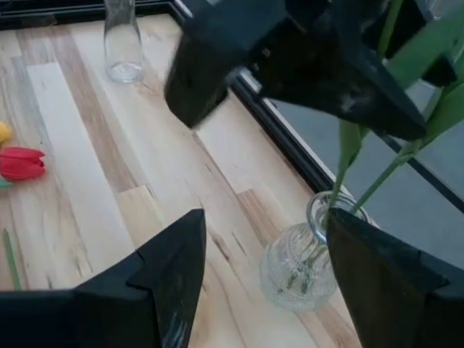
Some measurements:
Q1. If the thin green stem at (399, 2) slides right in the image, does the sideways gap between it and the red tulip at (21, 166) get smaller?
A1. no

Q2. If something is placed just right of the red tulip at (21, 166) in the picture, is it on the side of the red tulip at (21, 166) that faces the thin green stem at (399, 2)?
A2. yes

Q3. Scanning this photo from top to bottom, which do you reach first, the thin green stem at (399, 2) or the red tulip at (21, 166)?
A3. the thin green stem

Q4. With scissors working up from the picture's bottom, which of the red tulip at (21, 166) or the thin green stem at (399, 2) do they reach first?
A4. the red tulip

